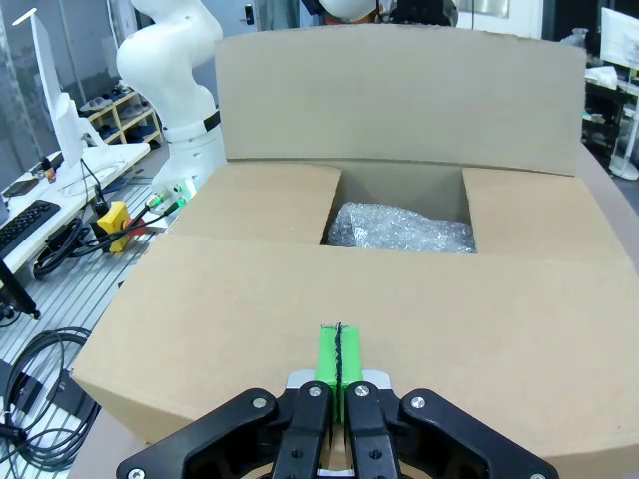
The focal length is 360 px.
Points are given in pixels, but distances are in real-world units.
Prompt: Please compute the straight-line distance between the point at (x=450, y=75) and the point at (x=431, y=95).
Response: 2.8cm

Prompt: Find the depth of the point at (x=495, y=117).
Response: 30.1cm

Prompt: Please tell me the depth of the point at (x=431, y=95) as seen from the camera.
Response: 31.8cm

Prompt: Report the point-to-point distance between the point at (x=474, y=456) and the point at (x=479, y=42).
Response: 34.3cm

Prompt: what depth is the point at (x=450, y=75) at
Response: 30.6cm

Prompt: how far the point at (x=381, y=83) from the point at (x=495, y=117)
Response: 11.6cm

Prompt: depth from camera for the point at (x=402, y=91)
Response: 32.7cm

